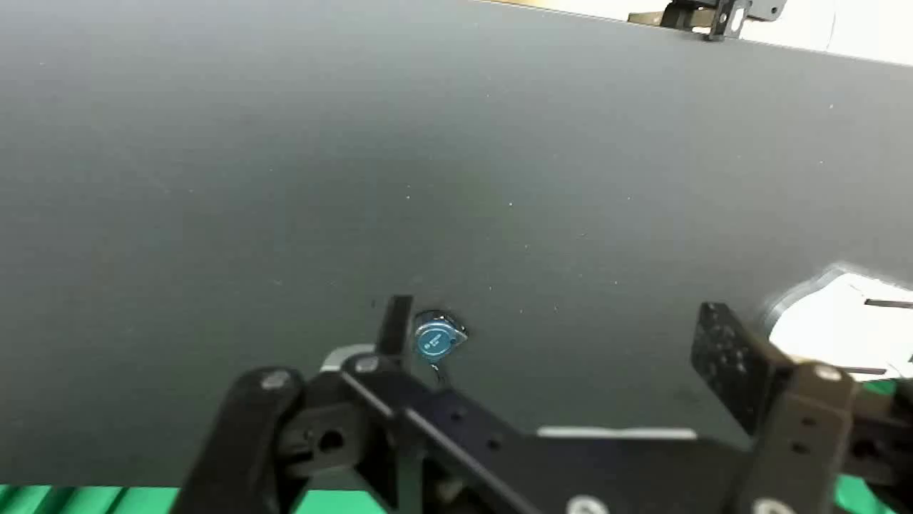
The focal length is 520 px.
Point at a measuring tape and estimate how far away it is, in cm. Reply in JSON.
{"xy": [436, 338], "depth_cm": 65.2}
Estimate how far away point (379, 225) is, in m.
0.618
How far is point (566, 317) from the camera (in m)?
0.703
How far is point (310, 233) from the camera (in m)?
0.614
